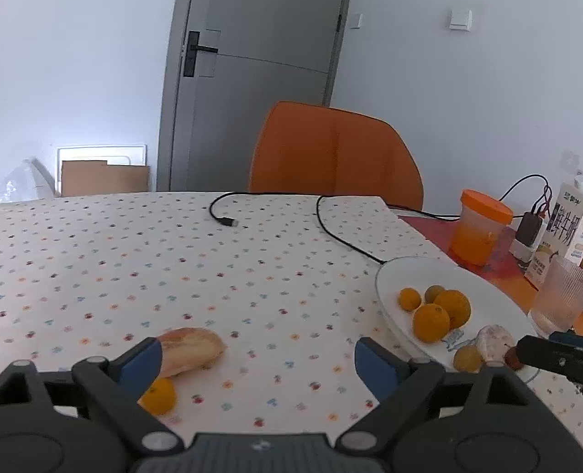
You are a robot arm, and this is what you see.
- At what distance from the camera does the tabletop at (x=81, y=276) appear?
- 11.4 inches
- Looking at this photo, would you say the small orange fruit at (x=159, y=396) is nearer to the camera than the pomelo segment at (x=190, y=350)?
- yes
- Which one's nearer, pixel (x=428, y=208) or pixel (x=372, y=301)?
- pixel (x=372, y=301)
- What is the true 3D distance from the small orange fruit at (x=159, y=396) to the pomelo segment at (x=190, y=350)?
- 1.7 inches
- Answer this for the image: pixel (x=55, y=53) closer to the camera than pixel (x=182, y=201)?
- no
